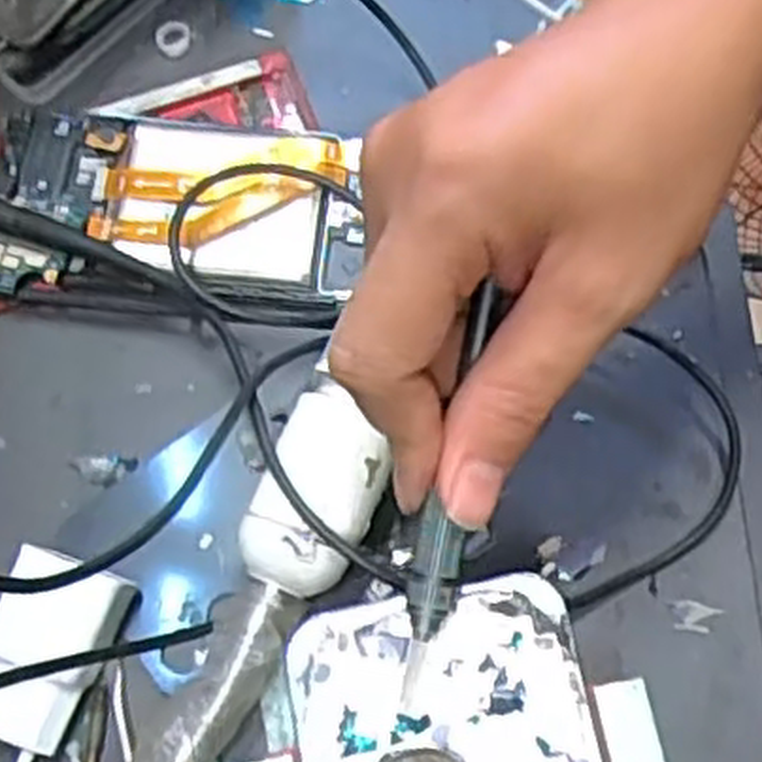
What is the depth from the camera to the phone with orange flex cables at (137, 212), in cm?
41.2
